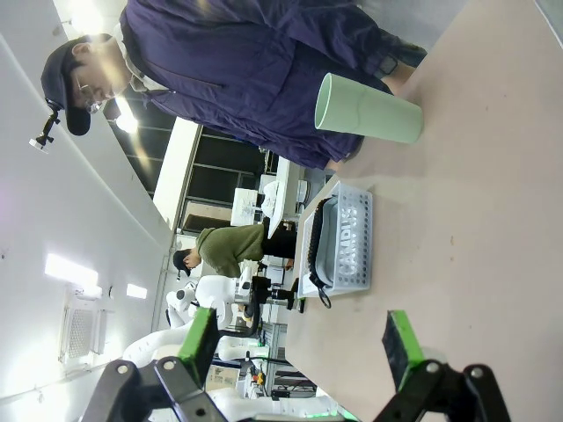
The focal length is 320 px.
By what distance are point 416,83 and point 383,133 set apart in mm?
143

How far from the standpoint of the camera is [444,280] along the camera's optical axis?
14.33 inches

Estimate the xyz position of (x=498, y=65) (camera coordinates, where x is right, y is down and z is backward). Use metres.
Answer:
(0.249, -0.175, -0.267)

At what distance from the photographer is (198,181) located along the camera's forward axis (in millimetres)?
5188

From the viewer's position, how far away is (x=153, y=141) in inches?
187.00

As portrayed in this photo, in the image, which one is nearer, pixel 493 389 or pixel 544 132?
pixel 493 389

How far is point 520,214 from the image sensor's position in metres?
0.247

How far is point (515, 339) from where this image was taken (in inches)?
8.89

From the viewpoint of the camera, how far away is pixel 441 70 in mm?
402

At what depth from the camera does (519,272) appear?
9.49 inches

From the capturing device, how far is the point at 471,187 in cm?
32.9

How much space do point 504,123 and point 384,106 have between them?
0.178m

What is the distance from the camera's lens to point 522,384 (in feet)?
0.652

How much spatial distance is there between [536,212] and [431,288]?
0.637 ft

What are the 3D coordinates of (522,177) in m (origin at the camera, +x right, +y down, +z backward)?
(0.238, -0.043, -0.245)

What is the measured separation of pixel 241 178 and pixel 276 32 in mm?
4677

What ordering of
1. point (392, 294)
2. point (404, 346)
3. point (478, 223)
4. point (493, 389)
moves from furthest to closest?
point (392, 294), point (478, 223), point (404, 346), point (493, 389)

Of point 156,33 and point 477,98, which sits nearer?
point 477,98

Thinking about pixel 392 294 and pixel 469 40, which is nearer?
pixel 469 40

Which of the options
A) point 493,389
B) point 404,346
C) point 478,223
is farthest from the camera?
point 478,223

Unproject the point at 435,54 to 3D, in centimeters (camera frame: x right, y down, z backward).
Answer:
(25.0, -26.2, -41.3)

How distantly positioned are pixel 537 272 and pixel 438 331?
167mm

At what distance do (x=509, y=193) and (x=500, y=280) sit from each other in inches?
3.44
